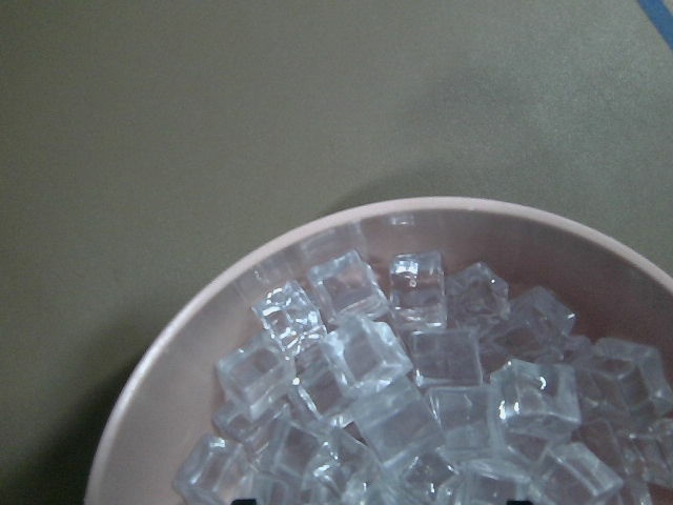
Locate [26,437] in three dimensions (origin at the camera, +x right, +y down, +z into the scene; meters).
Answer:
(-0.146, 0.087, 0.227)

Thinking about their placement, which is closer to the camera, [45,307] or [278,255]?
[278,255]

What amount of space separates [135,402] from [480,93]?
197 millimetres

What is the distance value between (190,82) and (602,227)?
0.208 m

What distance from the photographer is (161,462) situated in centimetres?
17.3

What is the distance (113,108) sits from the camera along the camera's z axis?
0.754ft

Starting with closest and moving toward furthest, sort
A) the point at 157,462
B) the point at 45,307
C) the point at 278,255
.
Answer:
the point at 278,255, the point at 157,462, the point at 45,307

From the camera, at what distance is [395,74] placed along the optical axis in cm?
23.2

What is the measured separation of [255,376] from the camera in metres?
0.183

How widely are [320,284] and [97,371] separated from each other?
12.6 cm

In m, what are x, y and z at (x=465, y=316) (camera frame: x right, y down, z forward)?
(0.049, 0.025, 0.187)

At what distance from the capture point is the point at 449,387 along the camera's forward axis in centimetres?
17.6

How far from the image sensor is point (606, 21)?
9.23 inches

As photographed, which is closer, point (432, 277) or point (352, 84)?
point (432, 277)

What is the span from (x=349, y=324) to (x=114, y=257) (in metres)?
0.123

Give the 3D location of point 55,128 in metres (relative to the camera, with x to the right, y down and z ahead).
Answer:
(-0.133, -0.058, 0.229)

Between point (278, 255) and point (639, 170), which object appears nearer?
point (278, 255)

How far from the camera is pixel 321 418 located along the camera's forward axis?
0.178 m

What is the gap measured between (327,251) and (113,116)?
13.7 cm

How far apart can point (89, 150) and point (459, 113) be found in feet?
0.577

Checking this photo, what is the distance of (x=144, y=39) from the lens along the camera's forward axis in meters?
0.231

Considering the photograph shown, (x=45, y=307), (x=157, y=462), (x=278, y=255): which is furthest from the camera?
(x=45, y=307)

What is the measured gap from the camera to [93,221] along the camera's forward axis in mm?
229
